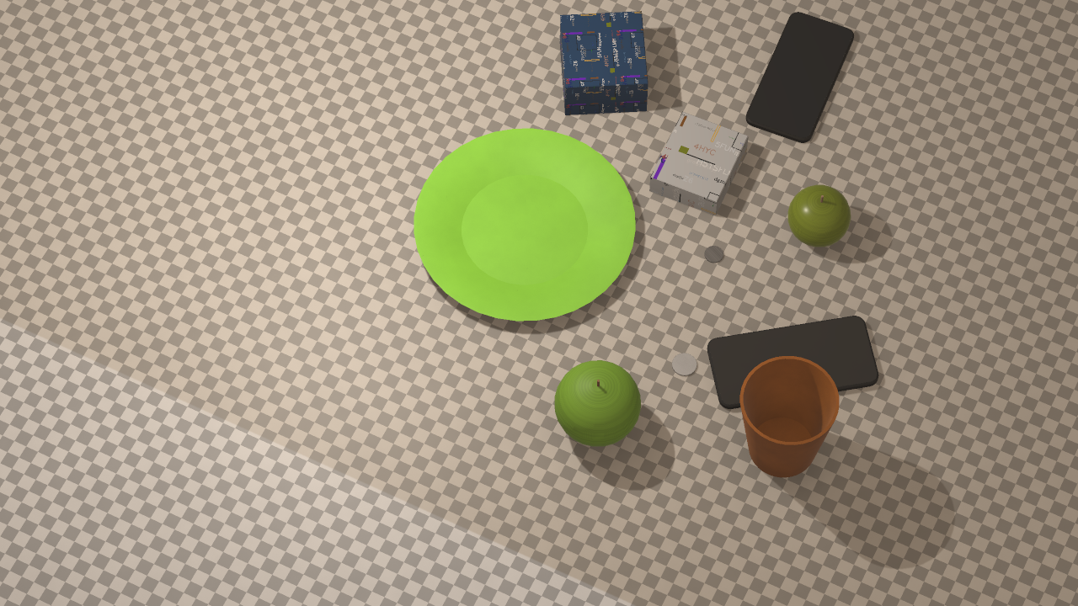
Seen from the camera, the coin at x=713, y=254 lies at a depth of 297 centimeters.
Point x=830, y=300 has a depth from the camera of 294 centimeters.
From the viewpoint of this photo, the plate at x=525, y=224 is 298 centimeters away.
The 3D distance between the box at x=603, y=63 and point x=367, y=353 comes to 38 centimeters.
